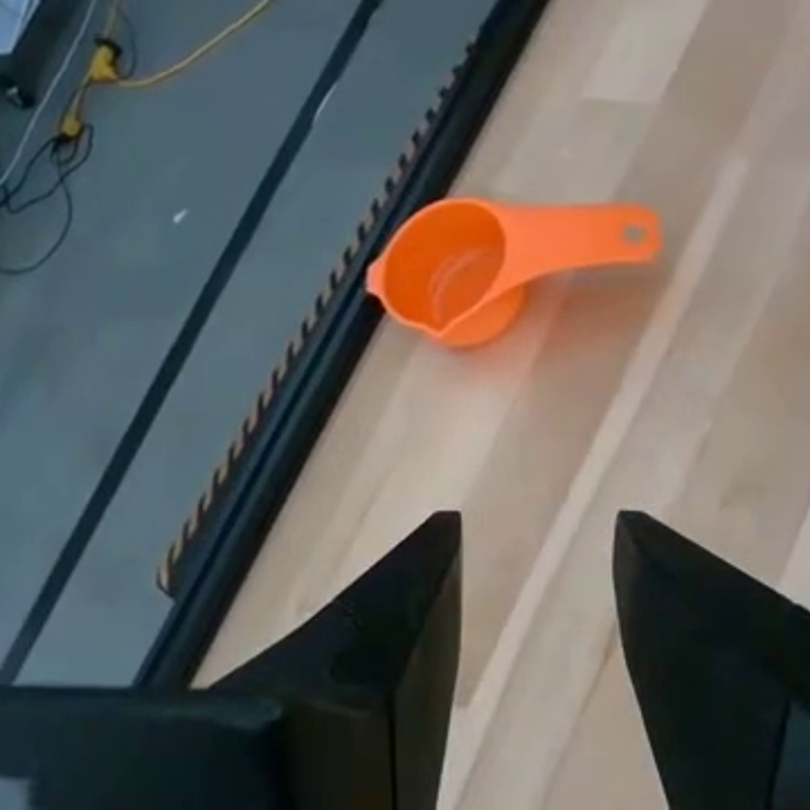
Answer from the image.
Question: Where along the depth axis is the orange plastic measuring cup, counting from the camera?
a: 38.5 cm
b: 25.4 cm
Answer: a: 38.5 cm

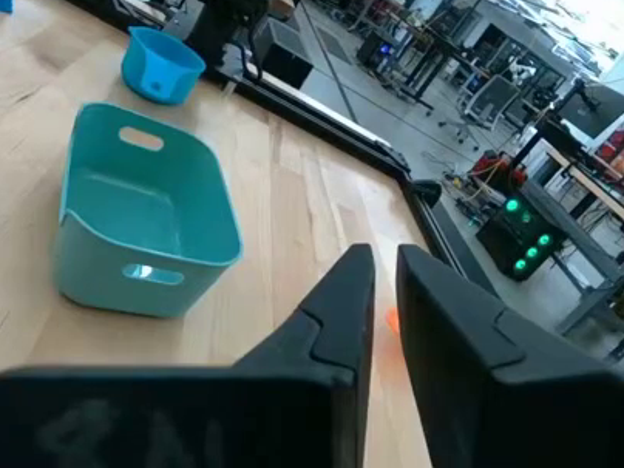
Question: Where along the depth axis is the teal basket @ (116, 215), counting from the camera?
a: 36.1 cm
b: 25.0 cm
c: 17.4 cm
Answer: a: 36.1 cm

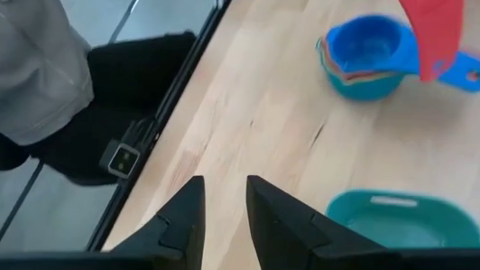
Question: Where along the depth axis is the teal basket @ (405, 221), counting from the camera?
a: 26.8 cm
b: 8.8 cm
c: 15.4 cm
Answer: a: 26.8 cm

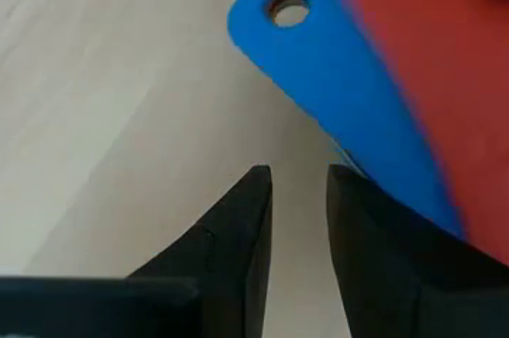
Question: Where along the depth axis is the dark blue handle, counting from the camera?
a: 2.8 cm
b: 10.3 cm
c: 1.4 cm
d: 5.3 cm
Answer: b: 10.3 cm

